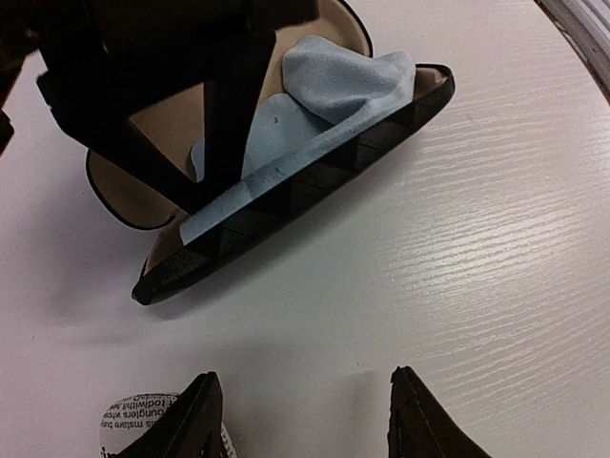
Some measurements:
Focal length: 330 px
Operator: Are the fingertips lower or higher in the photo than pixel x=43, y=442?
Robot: In the photo, the fingertips appear higher than pixel x=43, y=442.
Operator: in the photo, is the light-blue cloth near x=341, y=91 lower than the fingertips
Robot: No.
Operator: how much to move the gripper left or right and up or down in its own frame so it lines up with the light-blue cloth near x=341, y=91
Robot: Move 1.9 cm right and 8.3 cm up.
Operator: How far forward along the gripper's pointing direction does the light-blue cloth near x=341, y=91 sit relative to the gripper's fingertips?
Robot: 7.9 cm ahead.
